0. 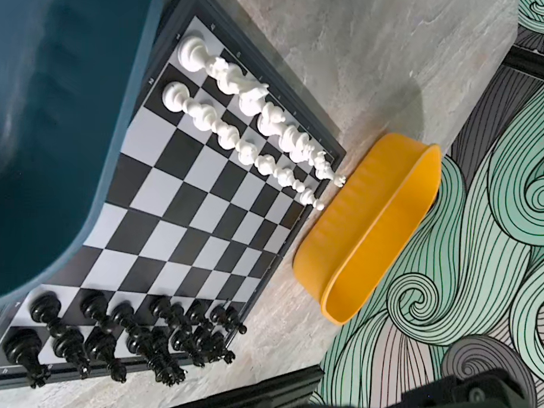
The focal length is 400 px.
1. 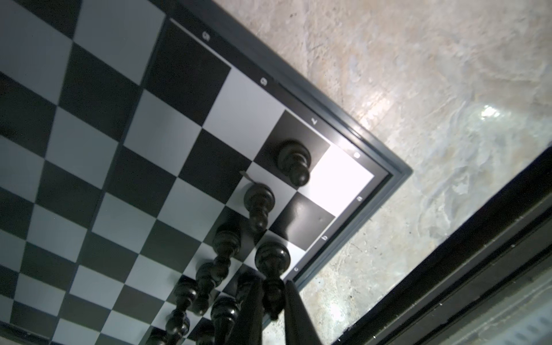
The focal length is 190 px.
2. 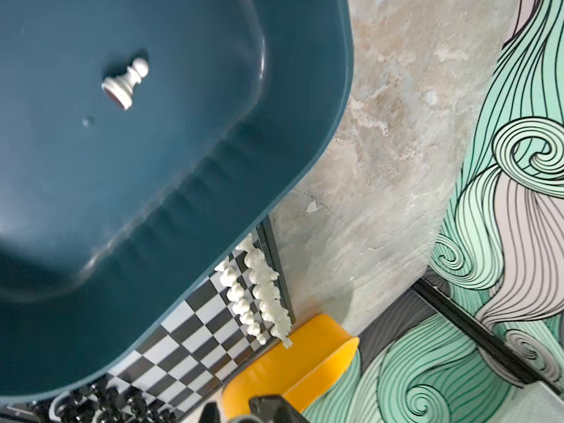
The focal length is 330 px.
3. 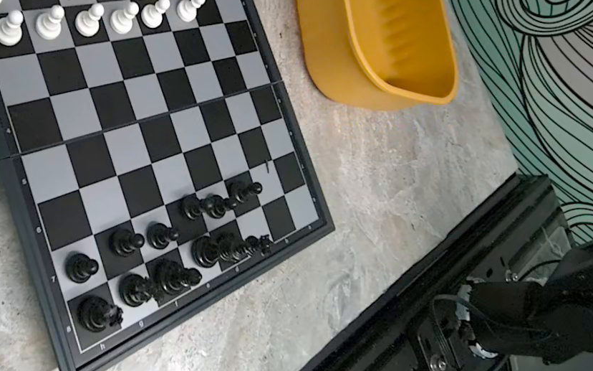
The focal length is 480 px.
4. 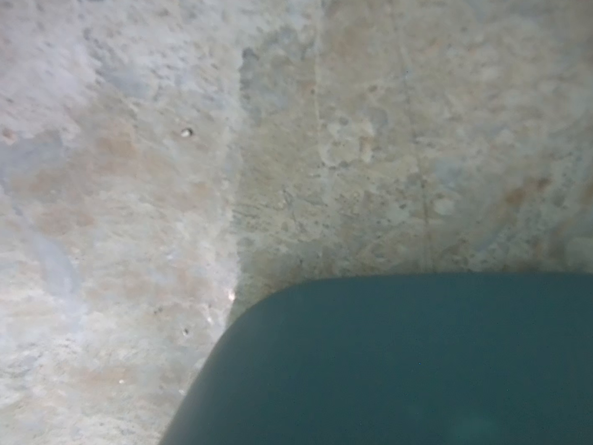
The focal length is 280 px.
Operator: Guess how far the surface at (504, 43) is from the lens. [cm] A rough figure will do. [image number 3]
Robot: 79 centimeters
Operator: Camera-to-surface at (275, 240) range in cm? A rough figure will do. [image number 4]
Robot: 8 centimeters
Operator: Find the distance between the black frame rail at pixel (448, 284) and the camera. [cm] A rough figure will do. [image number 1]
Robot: 15 centimeters
